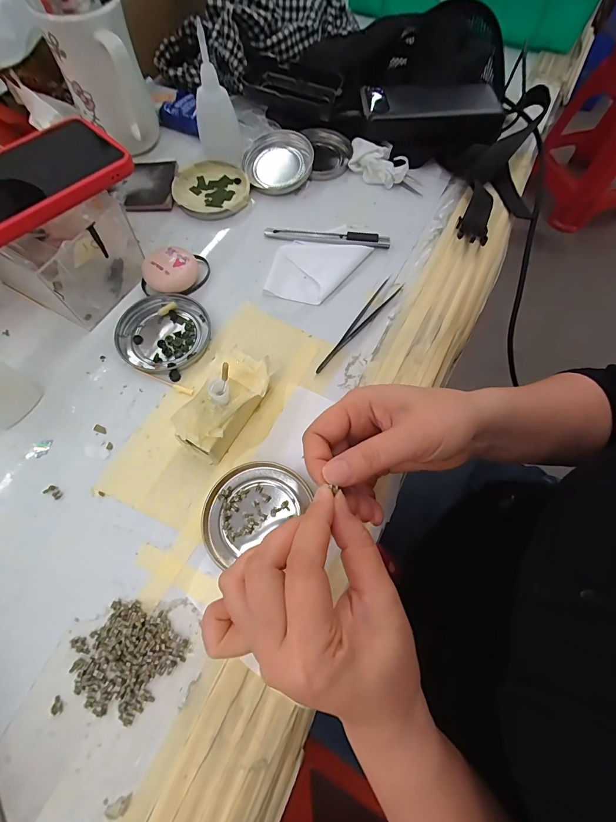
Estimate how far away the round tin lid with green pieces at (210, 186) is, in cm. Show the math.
Opposite edges: (171, 190), (250, 190)
Physical span across the line of sight ~ 8.5 cm
Span in pixels = 250 - 171 = 79 px
Focal length ~ 350 px
Distance from the camera = focal length * physical span / span in pixels = 350 * 8.5 / 79 = 37.7 cm
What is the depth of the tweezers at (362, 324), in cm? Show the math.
Opposite edges: (393, 291), (320, 371)
Physical span across the line of sight ~ 9.8 cm
Span in pixels = sqrt((393 - 320)**2 + (371 - 291)**2) = 108 px
Distance from the camera = focal length * physical span / span in pixels = 350 * 9.8 / 108 = 31.8 cm
